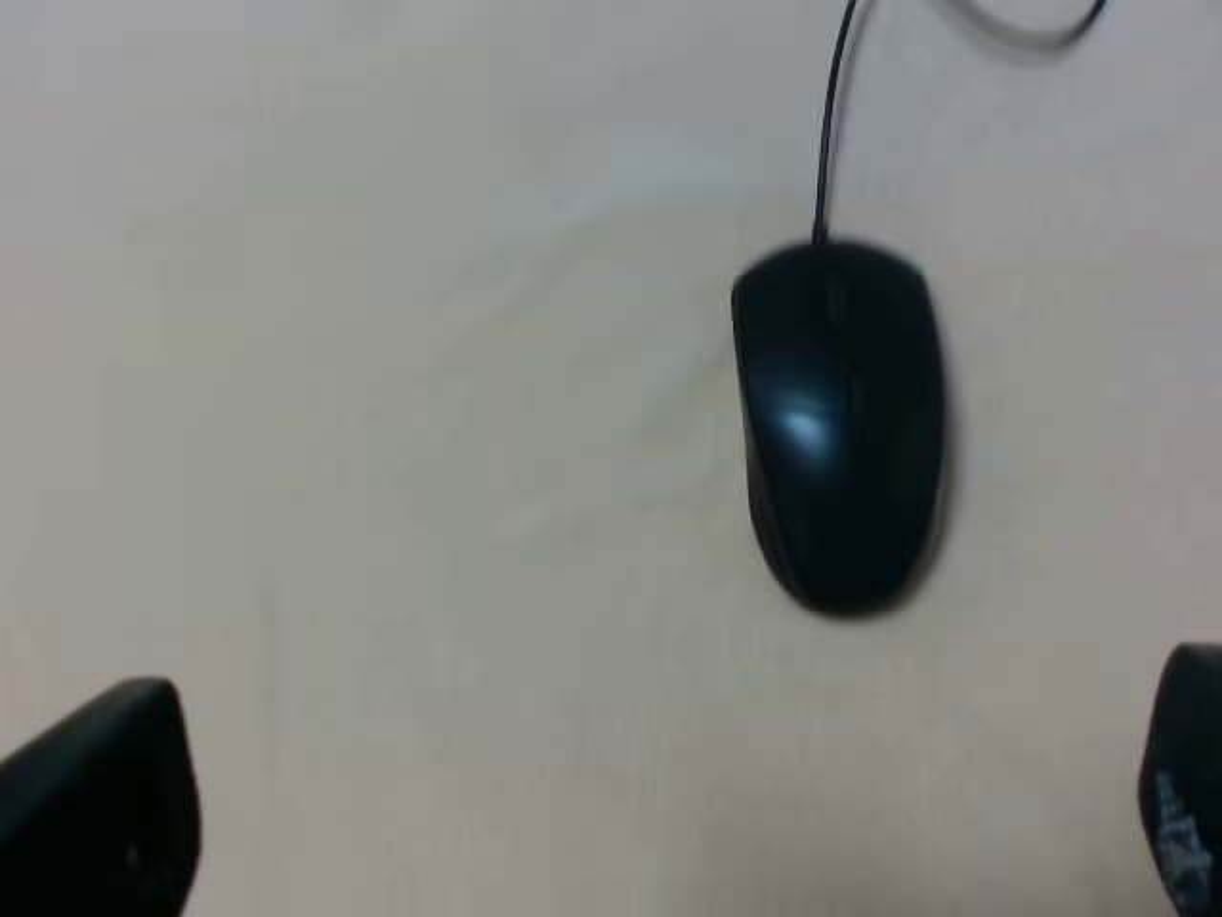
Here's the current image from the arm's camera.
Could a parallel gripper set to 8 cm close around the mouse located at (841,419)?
yes
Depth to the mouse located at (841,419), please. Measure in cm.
32.4 cm
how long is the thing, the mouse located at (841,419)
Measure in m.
0.110 m
